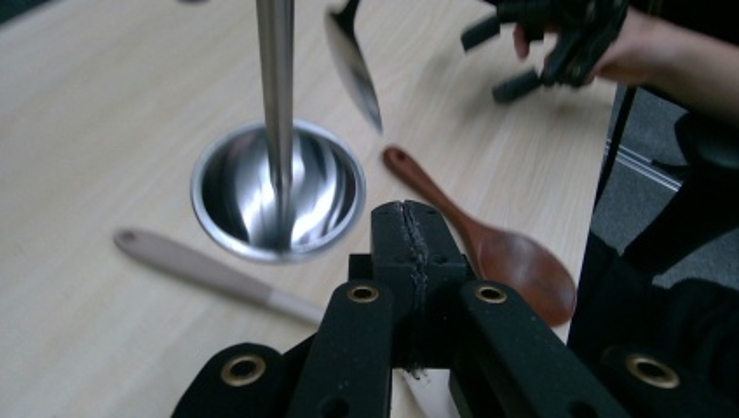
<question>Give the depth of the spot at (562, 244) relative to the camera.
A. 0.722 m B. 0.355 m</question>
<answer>B</answer>
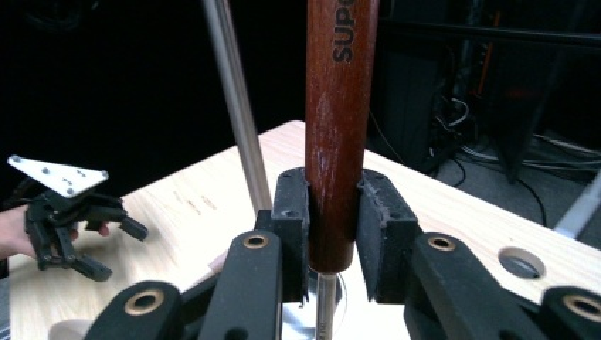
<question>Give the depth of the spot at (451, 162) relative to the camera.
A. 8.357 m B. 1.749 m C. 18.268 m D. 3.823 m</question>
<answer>B</answer>
